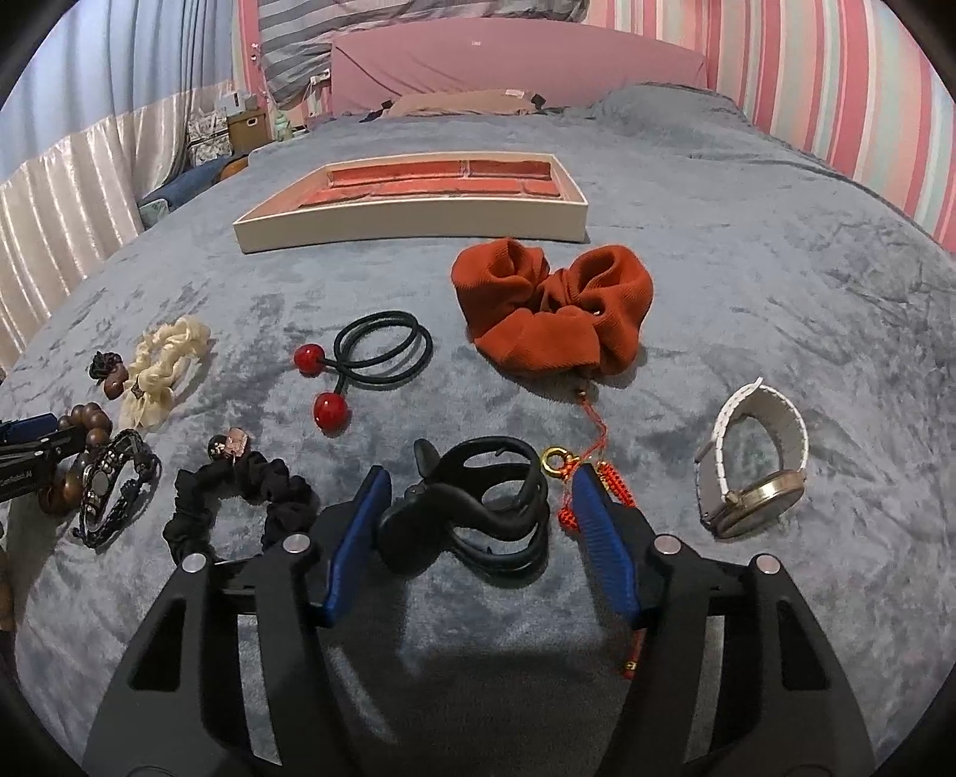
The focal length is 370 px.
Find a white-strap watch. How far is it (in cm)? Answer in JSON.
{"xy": [728, 511], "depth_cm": 11.1}
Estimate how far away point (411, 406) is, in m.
0.162
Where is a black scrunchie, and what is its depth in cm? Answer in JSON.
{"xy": [257, 479], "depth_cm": 11.8}
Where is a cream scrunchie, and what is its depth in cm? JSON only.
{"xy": [184, 338], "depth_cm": 15.7}
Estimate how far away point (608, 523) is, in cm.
8.1
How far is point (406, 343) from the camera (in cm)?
18.0
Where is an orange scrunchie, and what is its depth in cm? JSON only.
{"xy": [532, 319], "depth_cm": 16.1}
